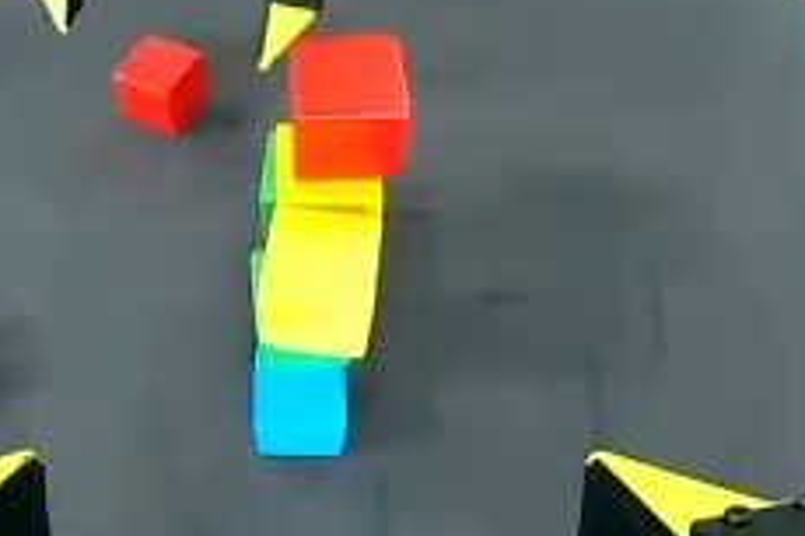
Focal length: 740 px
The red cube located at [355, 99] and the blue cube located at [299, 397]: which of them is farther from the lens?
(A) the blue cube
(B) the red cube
(A)

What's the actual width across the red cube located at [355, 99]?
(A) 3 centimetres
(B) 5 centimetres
(A)

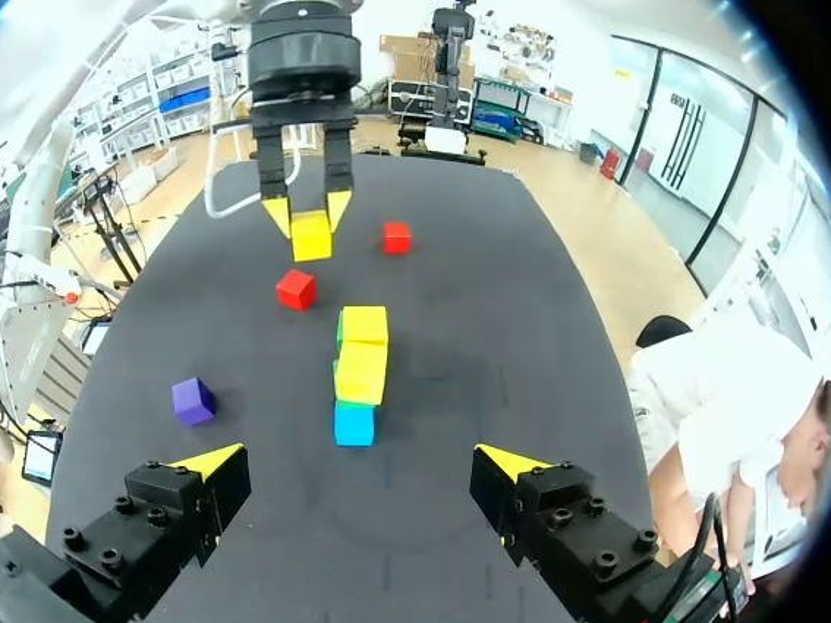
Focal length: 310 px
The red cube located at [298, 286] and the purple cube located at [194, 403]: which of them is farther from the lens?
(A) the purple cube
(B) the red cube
(B)

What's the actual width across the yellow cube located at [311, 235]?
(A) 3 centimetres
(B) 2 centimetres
(A)

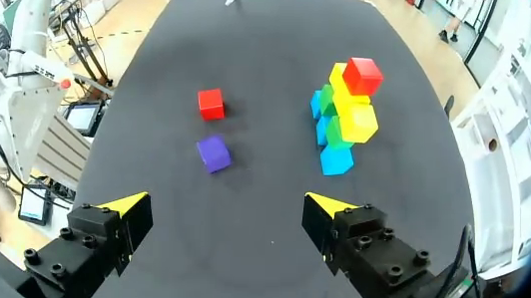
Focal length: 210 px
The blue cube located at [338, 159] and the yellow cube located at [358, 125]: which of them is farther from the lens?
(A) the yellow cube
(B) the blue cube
(B)

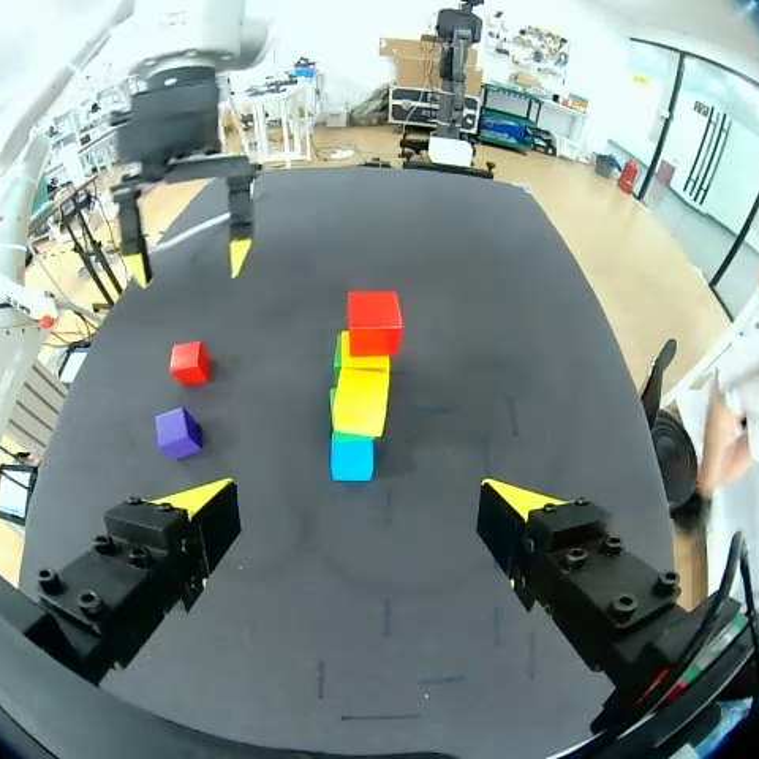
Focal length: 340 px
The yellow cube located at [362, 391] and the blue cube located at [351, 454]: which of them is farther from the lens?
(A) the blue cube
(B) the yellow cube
(A)

